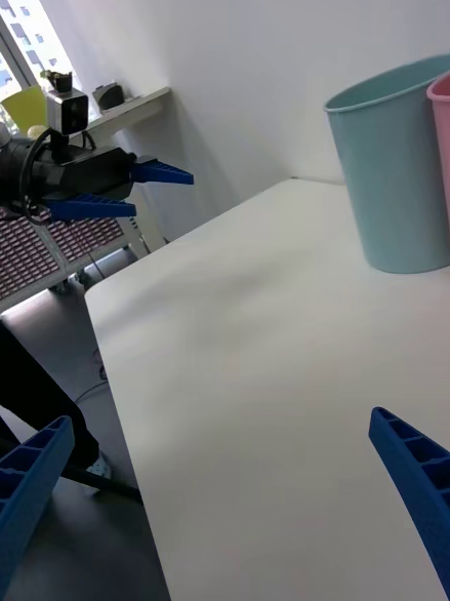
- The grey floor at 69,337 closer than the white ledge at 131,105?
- no
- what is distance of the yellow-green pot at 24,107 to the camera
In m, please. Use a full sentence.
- The distance between the camera and the yellow-green pot at 24,107 comes out to 1.58 m.
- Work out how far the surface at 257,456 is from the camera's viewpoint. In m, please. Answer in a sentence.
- The camera is separated from the surface at 257,456 by 0.38 m.
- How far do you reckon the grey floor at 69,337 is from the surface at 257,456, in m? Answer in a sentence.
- The real-world distance between the grey floor at 69,337 and the surface at 257,456 is approximately 2.28 m.
